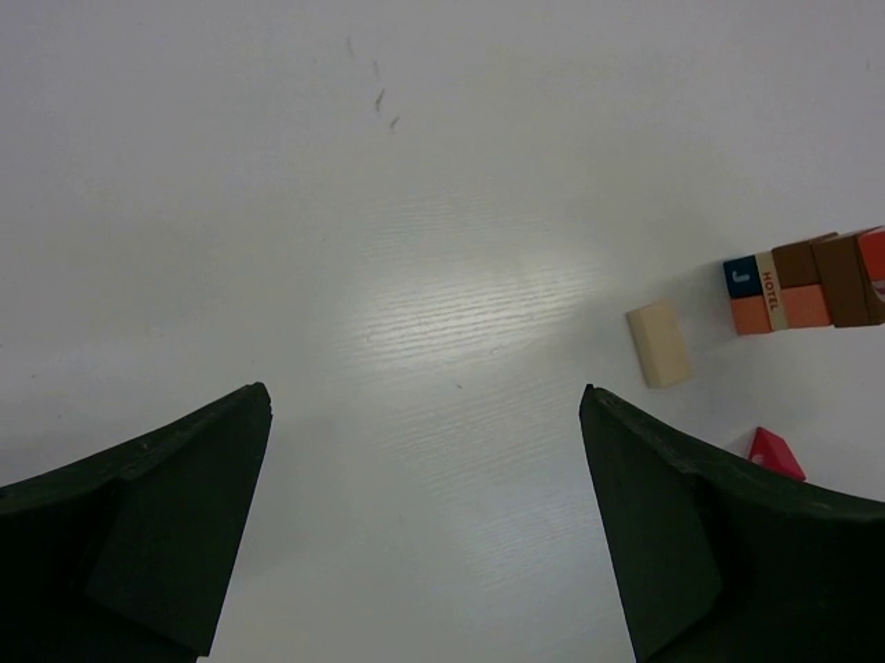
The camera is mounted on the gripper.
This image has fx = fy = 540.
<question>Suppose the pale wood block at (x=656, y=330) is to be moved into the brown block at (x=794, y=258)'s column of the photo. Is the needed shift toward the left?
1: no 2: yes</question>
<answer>1</answer>
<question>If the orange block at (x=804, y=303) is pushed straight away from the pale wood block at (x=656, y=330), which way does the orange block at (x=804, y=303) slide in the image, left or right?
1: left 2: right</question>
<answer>2</answer>
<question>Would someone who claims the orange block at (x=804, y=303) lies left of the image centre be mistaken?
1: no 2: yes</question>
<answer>2</answer>
